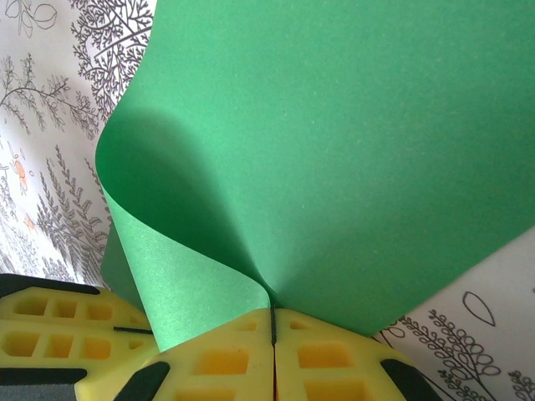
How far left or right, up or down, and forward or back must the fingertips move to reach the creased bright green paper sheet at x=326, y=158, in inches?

The move is 0.4 inches to the right, 2.0 inches up and 0.2 inches back.

